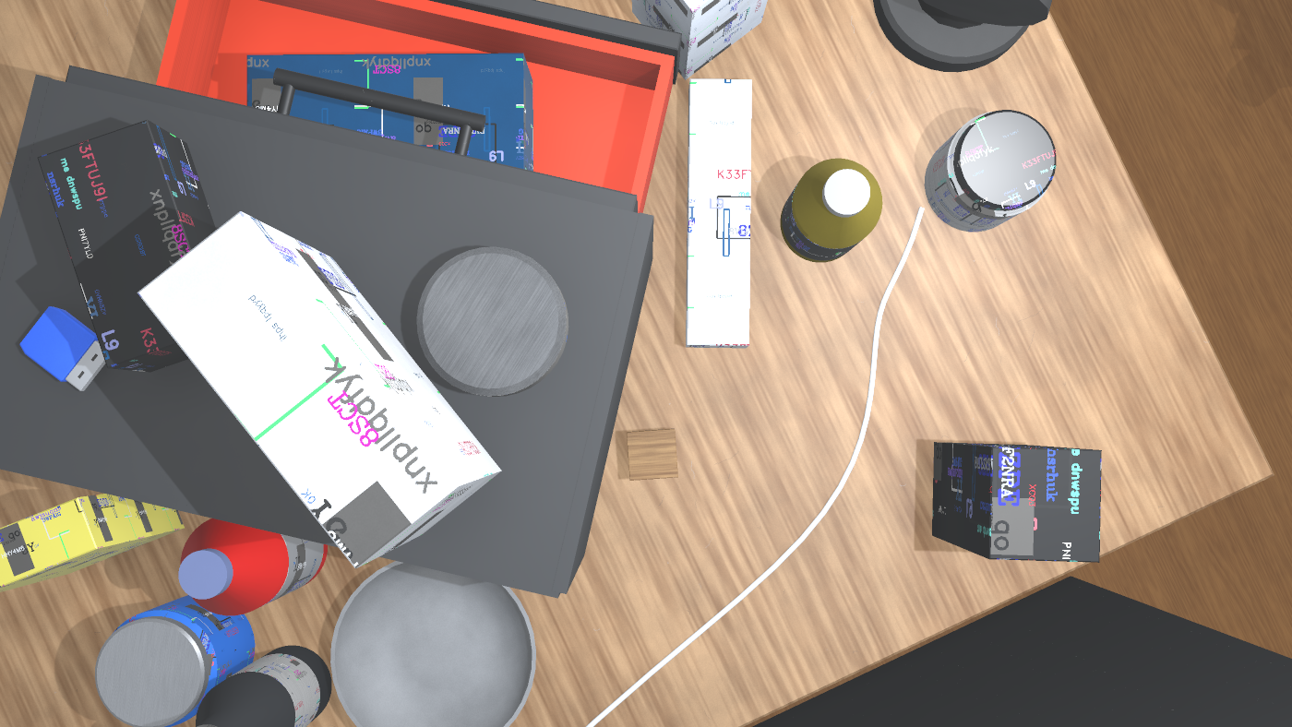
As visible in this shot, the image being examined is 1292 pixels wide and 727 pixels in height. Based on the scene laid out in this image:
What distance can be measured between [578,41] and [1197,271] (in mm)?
1239

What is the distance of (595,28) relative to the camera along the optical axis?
101.1 centimetres

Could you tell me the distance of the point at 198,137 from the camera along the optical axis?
87.9 cm

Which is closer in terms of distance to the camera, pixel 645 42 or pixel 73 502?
pixel 73 502

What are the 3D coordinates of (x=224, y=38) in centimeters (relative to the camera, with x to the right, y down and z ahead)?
(-31.7, -24.4, 111.6)

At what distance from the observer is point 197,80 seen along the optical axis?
3.565 ft

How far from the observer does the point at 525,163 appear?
104.0 centimetres

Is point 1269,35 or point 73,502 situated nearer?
point 73,502

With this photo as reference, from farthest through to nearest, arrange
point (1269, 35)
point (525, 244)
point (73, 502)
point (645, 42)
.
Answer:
1. point (1269, 35)
2. point (645, 42)
3. point (73, 502)
4. point (525, 244)

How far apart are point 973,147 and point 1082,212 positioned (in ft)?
0.513

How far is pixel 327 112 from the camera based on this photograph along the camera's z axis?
102.6cm

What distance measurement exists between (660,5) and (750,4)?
6.8 centimetres

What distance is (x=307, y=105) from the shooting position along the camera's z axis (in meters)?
1.026

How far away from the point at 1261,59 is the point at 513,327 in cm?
151.6

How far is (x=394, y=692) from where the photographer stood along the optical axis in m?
1.102

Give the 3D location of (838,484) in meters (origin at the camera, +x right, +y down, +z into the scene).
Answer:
(0.144, 0.091, 1.112)

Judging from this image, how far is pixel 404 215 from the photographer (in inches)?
34.53
